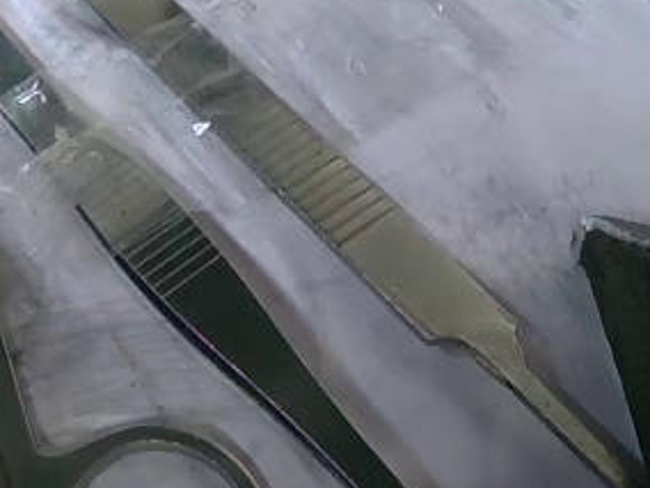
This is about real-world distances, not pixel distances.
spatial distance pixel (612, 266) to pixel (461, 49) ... 4.2 cm.
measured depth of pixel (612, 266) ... 10.2 cm.
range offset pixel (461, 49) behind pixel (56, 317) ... 2.8 cm.
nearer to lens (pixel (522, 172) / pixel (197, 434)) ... Pixel (197, 434).
